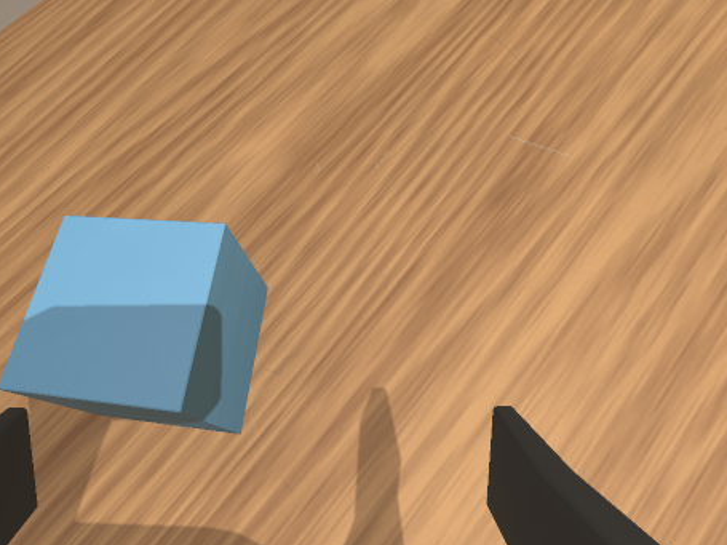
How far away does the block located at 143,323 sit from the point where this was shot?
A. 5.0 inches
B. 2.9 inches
A

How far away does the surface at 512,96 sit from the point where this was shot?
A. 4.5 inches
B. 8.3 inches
B

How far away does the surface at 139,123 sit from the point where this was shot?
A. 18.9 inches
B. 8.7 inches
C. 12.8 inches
B

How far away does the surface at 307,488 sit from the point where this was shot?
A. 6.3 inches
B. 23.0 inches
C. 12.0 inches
A

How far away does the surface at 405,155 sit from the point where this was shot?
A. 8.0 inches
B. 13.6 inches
A

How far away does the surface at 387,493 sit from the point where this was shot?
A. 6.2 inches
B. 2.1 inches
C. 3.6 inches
A

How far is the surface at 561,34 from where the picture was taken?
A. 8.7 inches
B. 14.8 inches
A

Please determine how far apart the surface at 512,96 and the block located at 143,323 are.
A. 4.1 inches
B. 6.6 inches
B

